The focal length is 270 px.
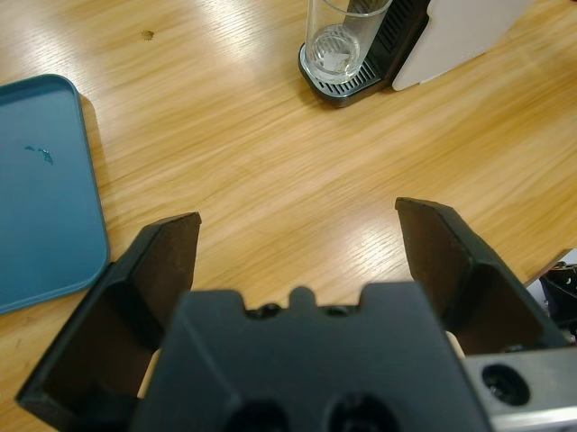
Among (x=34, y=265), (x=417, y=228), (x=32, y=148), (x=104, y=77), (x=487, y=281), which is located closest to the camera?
(x=487, y=281)

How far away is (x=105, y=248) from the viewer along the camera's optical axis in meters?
0.261

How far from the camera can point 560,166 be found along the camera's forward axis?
13.39 inches

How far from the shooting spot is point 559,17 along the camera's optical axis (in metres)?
0.398

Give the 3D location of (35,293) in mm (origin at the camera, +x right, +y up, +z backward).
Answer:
(-246, -58, -249)

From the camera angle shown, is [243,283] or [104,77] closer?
[243,283]

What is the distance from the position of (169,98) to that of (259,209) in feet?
0.536

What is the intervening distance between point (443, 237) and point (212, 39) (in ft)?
1.196

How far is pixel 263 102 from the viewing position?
12.32 inches

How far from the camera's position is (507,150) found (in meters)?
0.336

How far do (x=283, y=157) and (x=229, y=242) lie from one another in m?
0.112

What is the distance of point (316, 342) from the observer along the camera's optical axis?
4.8 cm

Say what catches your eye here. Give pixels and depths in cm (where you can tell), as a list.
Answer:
- glass (345, 40)
- tray (41, 197): 26.6 cm

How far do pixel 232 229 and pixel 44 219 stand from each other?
0.184m

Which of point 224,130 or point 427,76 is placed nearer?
point 224,130

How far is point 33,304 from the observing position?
0.808 ft

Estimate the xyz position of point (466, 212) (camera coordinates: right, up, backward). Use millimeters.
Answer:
(201, 24, -313)

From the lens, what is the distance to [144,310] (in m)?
0.080
